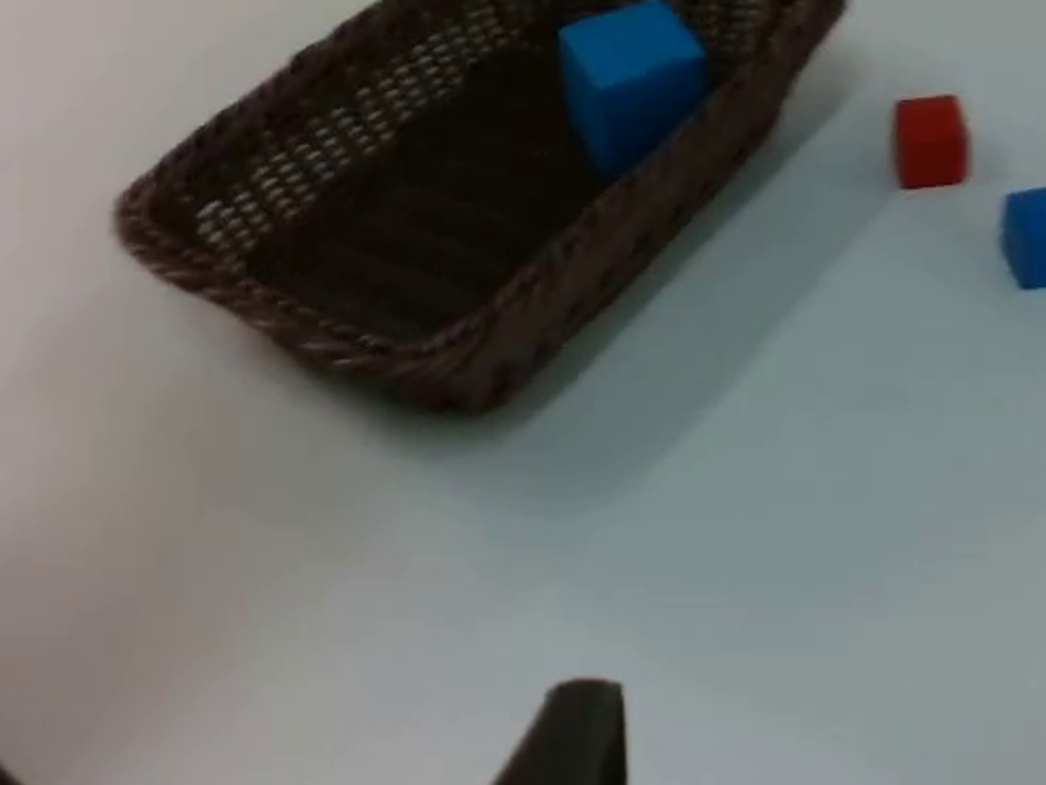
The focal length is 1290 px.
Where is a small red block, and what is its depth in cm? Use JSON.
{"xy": [928, 124], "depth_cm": 57.3}
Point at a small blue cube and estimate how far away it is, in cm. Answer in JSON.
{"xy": [634, 73], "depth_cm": 54.9}
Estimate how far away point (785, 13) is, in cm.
60.4
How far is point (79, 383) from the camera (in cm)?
54.9
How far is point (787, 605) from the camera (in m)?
0.45
